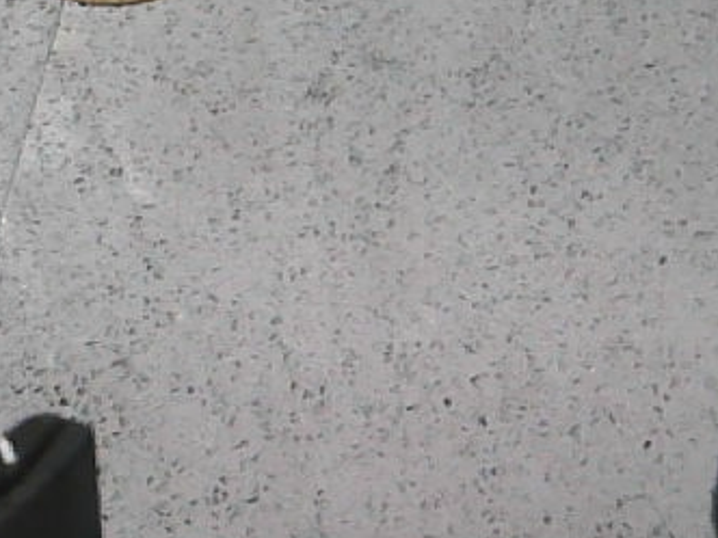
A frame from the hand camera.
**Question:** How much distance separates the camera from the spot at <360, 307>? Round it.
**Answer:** 29 centimeters

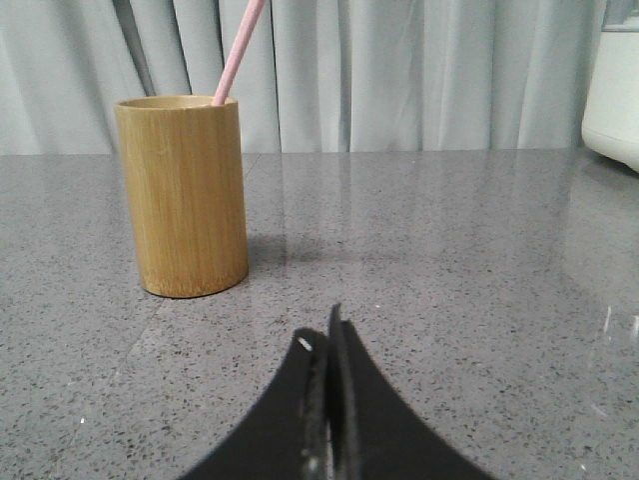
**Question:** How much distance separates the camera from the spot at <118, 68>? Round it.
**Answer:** 72 centimeters

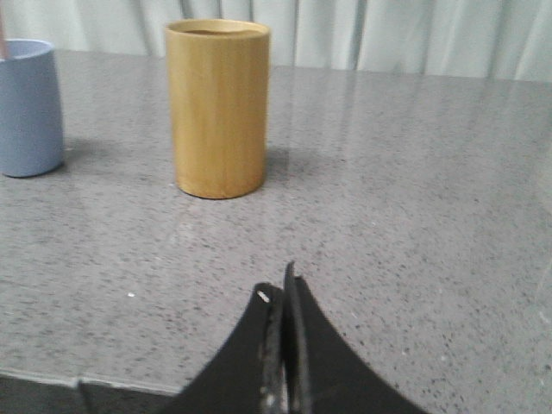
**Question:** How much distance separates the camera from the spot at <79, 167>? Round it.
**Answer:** 40 centimeters

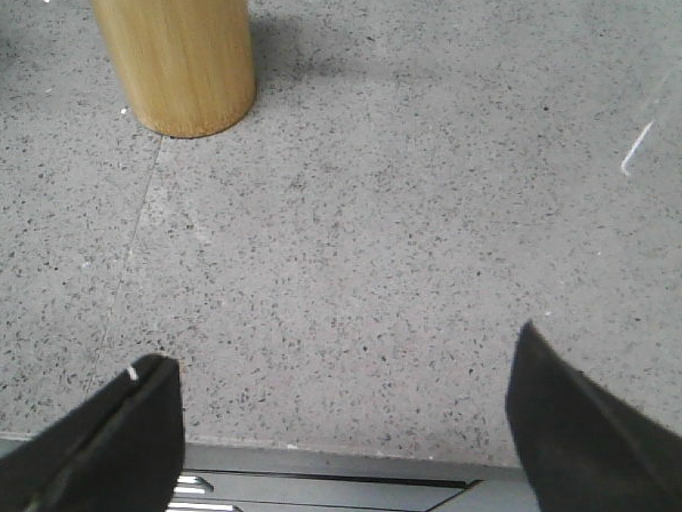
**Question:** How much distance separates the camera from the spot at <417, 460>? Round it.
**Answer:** 25 centimeters

